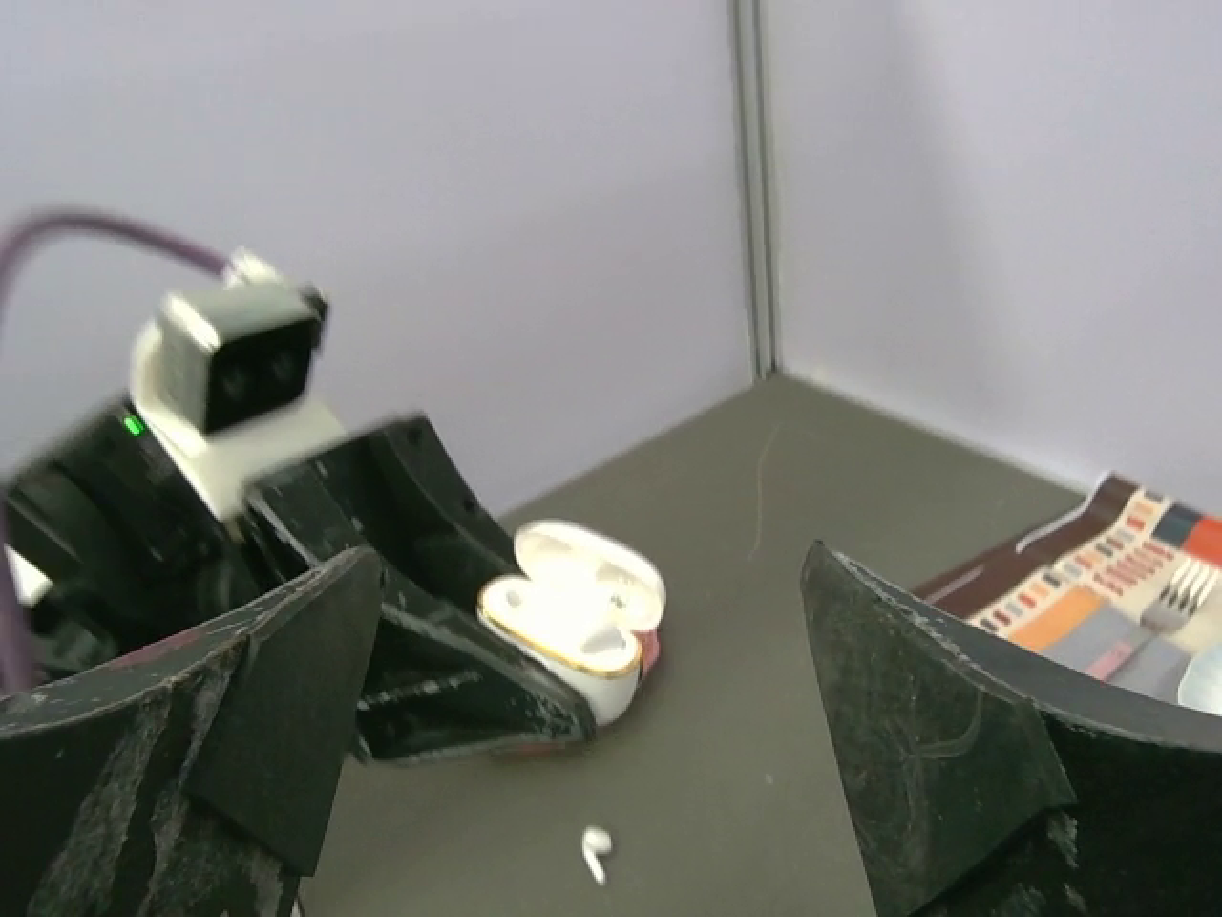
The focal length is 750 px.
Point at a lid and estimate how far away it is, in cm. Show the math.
Pixel: (562, 554)
Endpoints: (517, 531), (663, 606)
Size in pixels = sqrt((663 - 517)^2 + (606 - 531)^2) = 164 px
Actual size: about 5.2 cm
Depth = focal length * actual size / size in pixels = 750 * 5.2 / 164 = 23.8 cm
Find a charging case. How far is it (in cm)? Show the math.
Pixel: (587, 600)
Endpoints: (545, 665), (617, 543)
Size in pixels = sqrt((617 - 545)^2 + (665 - 543)^2) = 142 px
Actual size: about 4.2 cm
Depth = focal length * actual size / size in pixels = 750 * 4.2 / 142 = 22.2 cm
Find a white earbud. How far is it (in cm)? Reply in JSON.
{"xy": [596, 841], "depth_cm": 46.9}
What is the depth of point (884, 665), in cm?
10.8
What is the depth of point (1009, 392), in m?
0.737
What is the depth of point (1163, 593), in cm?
56.5
